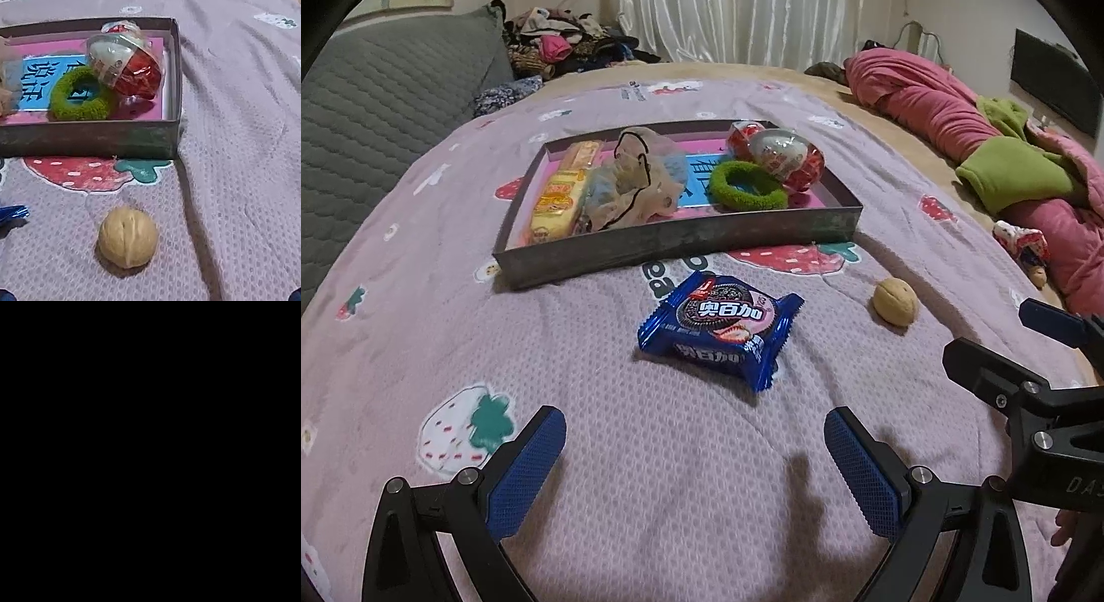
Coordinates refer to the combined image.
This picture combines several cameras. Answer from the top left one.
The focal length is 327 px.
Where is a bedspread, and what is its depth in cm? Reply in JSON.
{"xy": [263, 197], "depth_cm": 21.5}
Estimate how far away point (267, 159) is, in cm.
24.2
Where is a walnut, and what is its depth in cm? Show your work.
Pixel: (127, 236)
Opposite edges: (116, 266), (140, 210)
Size in pixels = √((140 − 116)² + (266 − 210)²) = 61 px
True size ≈ 3.3 cm
Distance from the camera = focal length × true size / size in pixels = 327 × 3.3 / 61 = 17.7 cm
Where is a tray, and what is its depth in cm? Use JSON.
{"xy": [31, 141], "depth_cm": 24.5}
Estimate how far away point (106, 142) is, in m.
0.246
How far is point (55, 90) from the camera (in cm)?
28.4
